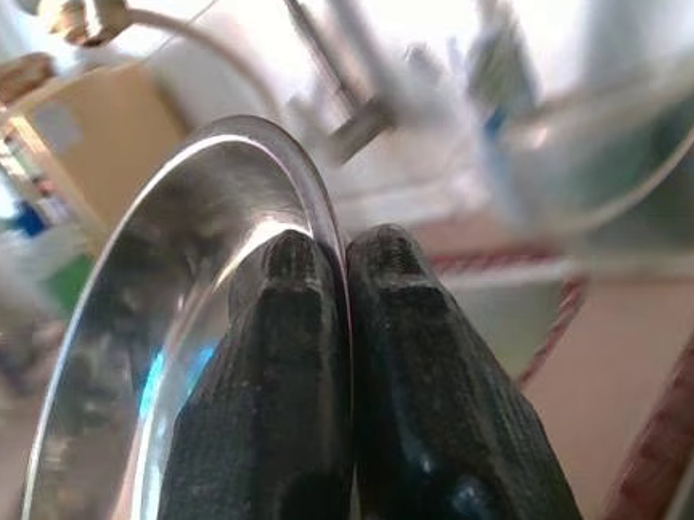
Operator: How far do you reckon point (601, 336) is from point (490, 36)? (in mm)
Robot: 173
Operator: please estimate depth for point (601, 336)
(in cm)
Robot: 33.7
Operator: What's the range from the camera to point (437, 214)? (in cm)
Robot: 58.9
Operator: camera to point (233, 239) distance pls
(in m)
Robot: 0.185
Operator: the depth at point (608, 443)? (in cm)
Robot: 27.6
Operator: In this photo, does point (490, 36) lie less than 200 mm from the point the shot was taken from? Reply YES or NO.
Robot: NO.
